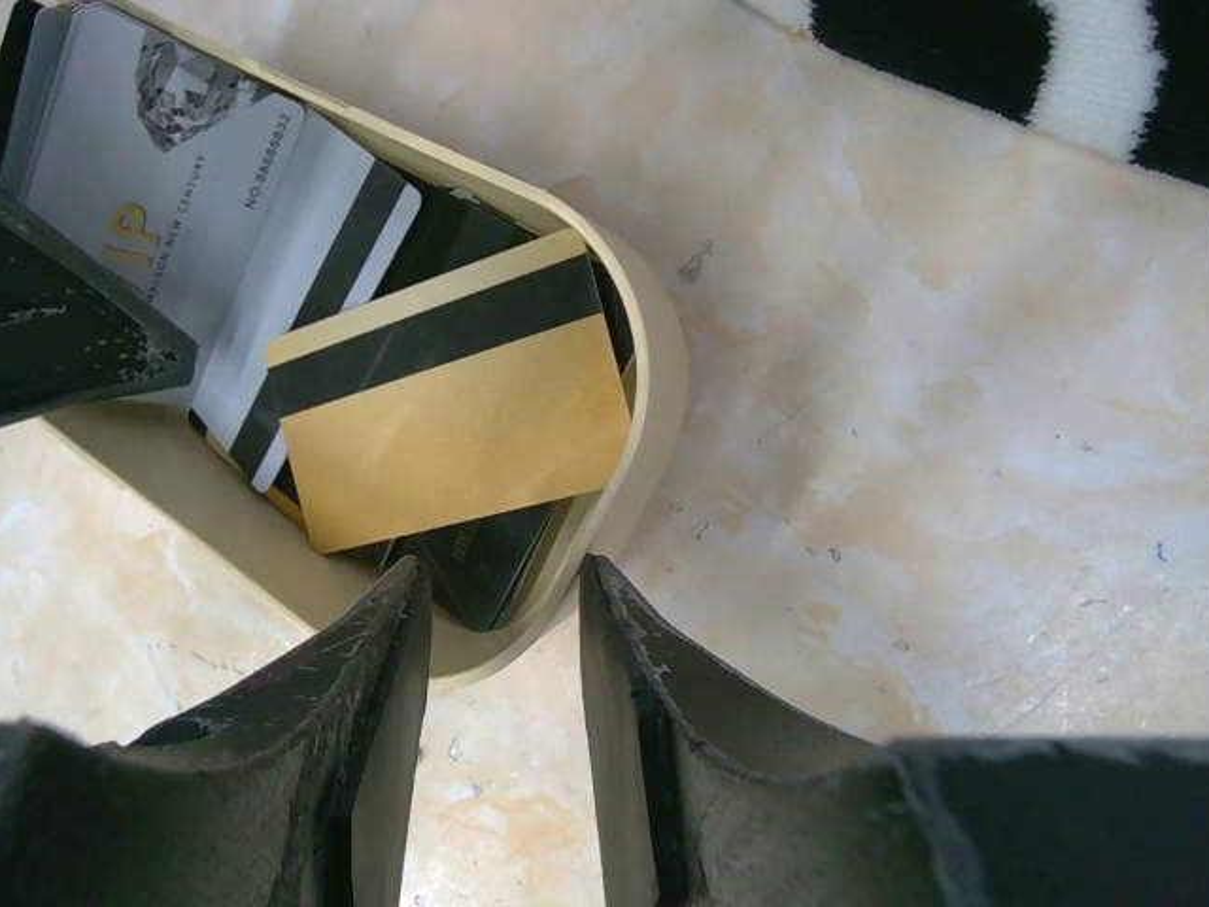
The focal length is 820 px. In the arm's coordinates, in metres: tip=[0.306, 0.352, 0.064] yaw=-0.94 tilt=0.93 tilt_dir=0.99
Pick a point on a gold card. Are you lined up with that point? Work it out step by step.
Gold card: pixel (461, 418)
Going straight down, the gripper lands at: (589, 543)
Error right in the image ≈ -0.022 m
Error up in the image ≈ 0.029 m
Image right, in the arm's axes = (cos(yaw), sin(yaw)) = (cos(-0.94), sin(-0.94)) = (0.590, -0.808)
Image up, in the arm's axes = (-sin(yaw), cos(yaw)) = (0.808, 0.590)
Move = error right × image right + error up × image up = -0.022 × (0.590, -0.808) + 0.029 × (0.808, 0.590) = (0.010, 0.035) m
Target = tip + move = (0.306, 0.352) + (0.010, 0.035) = (0.316, 0.387) m
Distance to move = √(0.010² + 0.035²) = 0.036 m
Lined up (within 0.02 m)? 0.036 ≥ 0.02, so no
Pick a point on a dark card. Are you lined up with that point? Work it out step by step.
Dark card: pixel (480, 558)
Going straight down, the gripper lands at: (589, 543)
Error right in the image ≈ -0.021 m
Error up in the image ≈ -0.003 m
Image right, in the arm's axes = (cos(yaw), sin(yaw)) = (cos(-0.94), sin(-0.94)) = (0.590, -0.808)
Image up, in the arm's axes = (-sin(yaw), cos(yaw)) = (0.808, 0.590)
Move = error right × image right + error up × image up = -0.021 × (0.590, -0.808) + (-0.003) × (0.808, 0.590) = (-0.015, 0.015) m
Target = tip + move = (0.306, 0.352) + (-0.015, 0.015) = (0.291, 0.367) m
Distance to move = √((-0.015)² + 0.015²) = 0.021 m
Lined up (within 0.02 m)? 0.021 ≥ 0.02, so no
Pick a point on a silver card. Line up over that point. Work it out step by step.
Silver card: pixel (180, 189)
Going straight down, the gripper lands at: (589, 543)
Error right in the image ≈ -0.095 m
Error up in the image ≈ 0.084 m
Image right, in the arm's axes = (cos(yaw), sin(yaw)) = (cos(-0.94), sin(-0.94)) = (0.590, -0.808)
Image up, in the arm's axes = (-sin(yaw), cos(yaw)) = (0.808, 0.590)
Move = error right × image right + error up × image up = -0.095 × (0.590, -0.808) + 0.084 × (0.808, 0.590) = (0.012, 0.126) m
Target = tip + move = (0.306, 0.352) + (0.012, 0.126) = (0.318, 0.478) m
Distance to move = √(0.012² + 0.126²) = 0.127 m
Lined up to begin with (within 0.02 m)? 0.127 ≥ 0.02, so no
